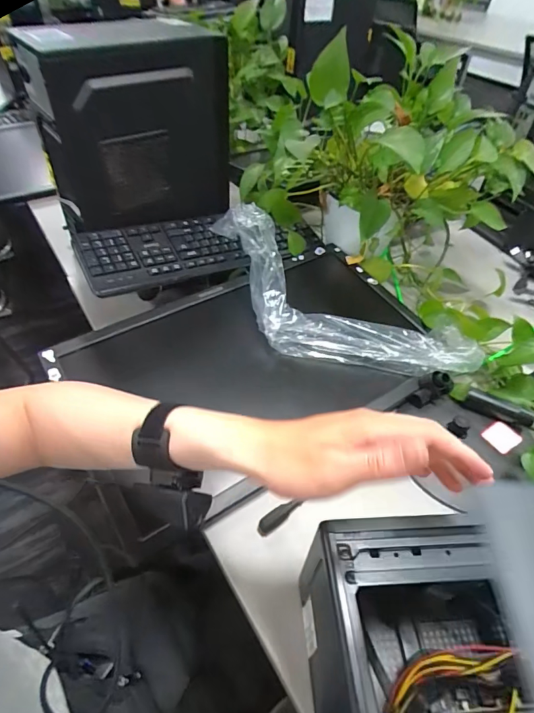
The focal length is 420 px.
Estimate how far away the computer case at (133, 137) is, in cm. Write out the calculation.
Edge pixels: (16, 63), (228, 63)
Physical size ~ 34.4 cm
Size in pixels = 228 - 16 = 212 px
Distance from the camera = focal length * physical size / size in pixels = 420 * 34.4 / 212 = 68.2 cm
